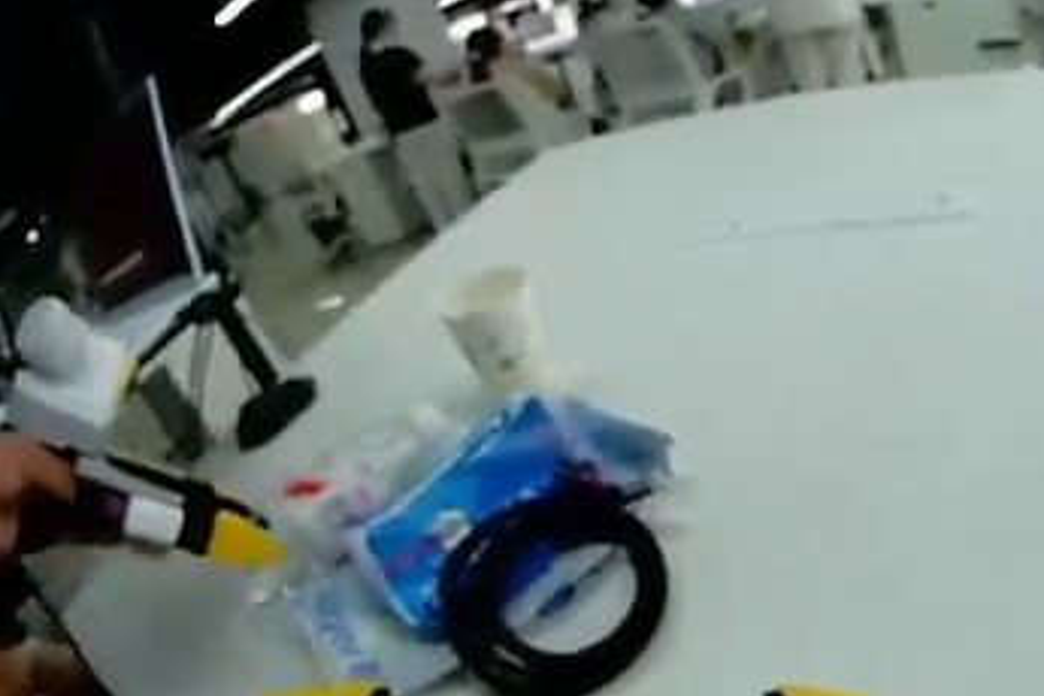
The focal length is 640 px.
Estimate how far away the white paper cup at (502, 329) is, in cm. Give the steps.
Actual span ≈ 5.5 cm
Edge pixels: (458, 341), (537, 321)
Span in pixels = √((537 − 458)² + (341 − 321)²) = 81 px
Distance from the camera = focal length × actual span ÷ span in pixels = 640 × 5.5 ÷ 81 = 43.5 cm
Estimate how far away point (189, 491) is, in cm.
34.8
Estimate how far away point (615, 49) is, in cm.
259.8
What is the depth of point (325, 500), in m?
0.359
